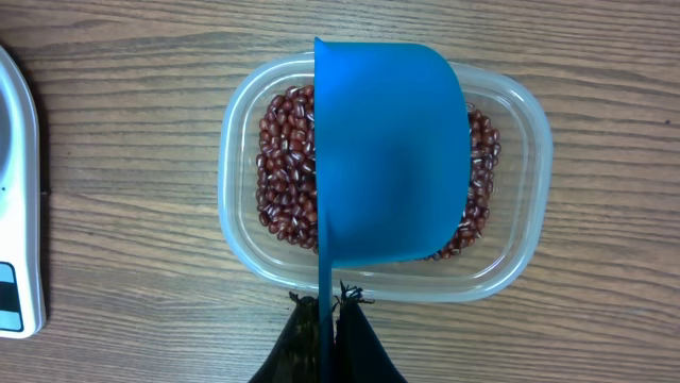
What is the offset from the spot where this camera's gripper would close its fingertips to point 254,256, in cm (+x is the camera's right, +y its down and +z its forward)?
(-4.2, -0.1, 8.0)

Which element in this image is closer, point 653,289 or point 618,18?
point 618,18

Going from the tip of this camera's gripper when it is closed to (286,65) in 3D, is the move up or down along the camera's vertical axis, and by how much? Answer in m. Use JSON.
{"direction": "up", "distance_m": 0.092}

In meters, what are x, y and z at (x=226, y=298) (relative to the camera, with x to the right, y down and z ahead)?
(-0.081, 0.080, 0.253)

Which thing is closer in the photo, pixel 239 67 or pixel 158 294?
pixel 239 67

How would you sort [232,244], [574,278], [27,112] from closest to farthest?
1. [232,244]
2. [27,112]
3. [574,278]

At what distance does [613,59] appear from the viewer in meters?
0.224

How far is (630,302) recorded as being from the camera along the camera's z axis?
9.77 inches

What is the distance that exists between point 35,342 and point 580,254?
41.1 cm

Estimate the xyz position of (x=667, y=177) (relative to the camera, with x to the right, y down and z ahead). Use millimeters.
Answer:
(227, -9, 234)

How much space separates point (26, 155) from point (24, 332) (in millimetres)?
128

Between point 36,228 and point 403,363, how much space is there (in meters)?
0.278

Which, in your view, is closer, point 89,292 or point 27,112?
point 27,112

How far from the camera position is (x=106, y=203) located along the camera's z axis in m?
0.244

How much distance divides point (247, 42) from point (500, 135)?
0.169 m

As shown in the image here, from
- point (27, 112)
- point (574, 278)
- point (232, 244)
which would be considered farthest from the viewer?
point (574, 278)

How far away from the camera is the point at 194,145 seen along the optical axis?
0.777 feet

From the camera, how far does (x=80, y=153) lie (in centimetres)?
23.9

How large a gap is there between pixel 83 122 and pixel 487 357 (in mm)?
336

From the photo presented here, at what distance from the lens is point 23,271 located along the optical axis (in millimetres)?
233

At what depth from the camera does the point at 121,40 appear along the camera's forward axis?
22.8 cm

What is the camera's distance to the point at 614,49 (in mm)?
223

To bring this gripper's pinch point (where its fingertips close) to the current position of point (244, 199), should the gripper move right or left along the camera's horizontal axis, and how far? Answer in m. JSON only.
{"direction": "left", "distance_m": 0.048}

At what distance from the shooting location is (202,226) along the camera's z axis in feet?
0.805

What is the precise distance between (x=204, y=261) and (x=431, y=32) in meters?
0.222

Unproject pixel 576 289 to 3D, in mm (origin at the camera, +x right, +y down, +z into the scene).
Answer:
(173, 72, 247)

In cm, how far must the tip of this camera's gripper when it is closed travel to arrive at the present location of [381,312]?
17.0
